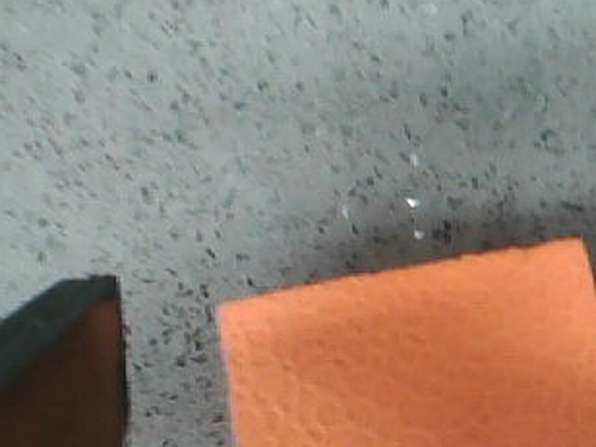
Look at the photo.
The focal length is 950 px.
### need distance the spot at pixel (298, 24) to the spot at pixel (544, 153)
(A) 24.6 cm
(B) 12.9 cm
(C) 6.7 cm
(C) 6.7 cm

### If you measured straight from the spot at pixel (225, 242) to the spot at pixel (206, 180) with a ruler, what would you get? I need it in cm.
1.5 cm

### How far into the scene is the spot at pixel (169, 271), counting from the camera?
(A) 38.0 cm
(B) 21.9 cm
(B) 21.9 cm

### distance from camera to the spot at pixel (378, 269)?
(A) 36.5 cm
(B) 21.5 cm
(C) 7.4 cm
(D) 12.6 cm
(B) 21.5 cm

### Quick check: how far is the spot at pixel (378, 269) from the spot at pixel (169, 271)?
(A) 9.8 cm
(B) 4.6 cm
(B) 4.6 cm

